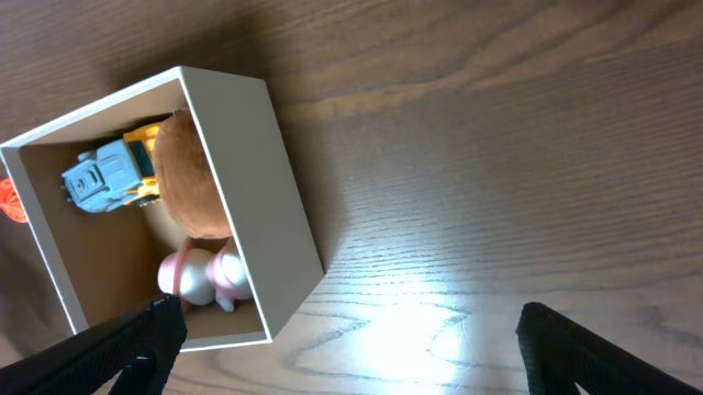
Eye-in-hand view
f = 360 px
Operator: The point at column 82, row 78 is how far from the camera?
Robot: 14.3 inches
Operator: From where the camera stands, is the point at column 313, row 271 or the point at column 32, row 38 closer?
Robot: The point at column 313, row 271
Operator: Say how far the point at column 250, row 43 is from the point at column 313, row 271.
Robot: 8.1 inches
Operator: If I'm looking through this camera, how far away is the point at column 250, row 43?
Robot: 12.0 inches
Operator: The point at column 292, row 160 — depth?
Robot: 12.5 inches
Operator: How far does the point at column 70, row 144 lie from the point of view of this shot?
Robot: 12.5 inches
